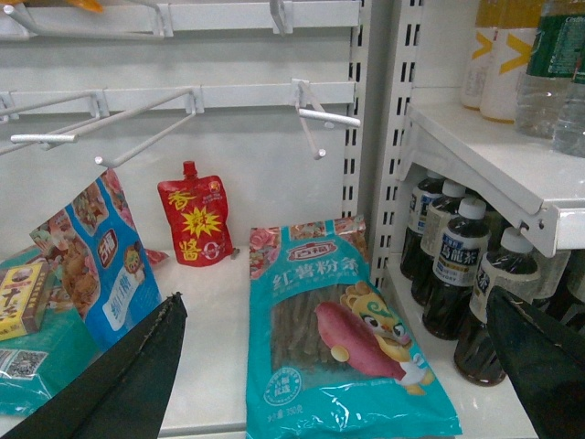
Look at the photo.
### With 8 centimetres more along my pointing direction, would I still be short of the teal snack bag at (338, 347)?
yep

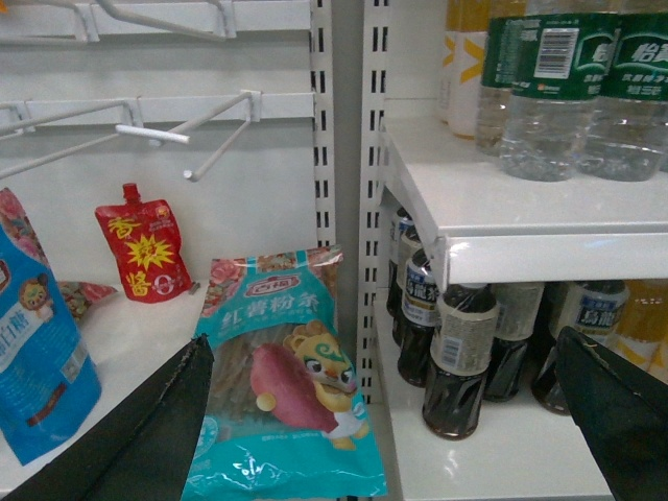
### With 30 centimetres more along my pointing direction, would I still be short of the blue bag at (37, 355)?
nope

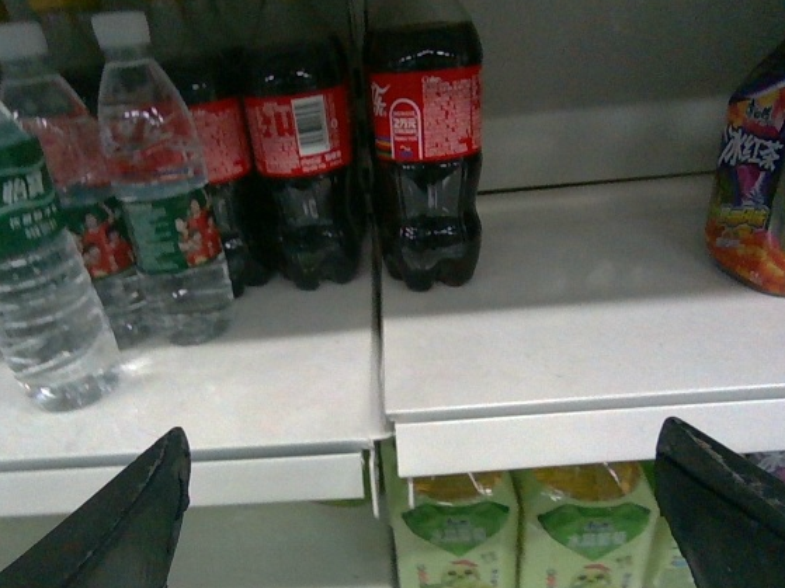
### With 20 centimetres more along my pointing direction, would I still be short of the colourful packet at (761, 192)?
yep

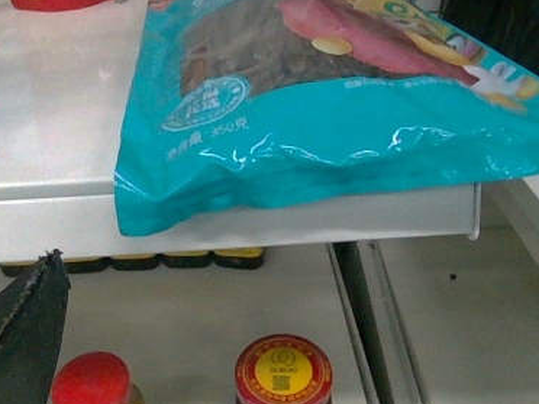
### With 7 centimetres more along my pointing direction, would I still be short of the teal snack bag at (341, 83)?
yep

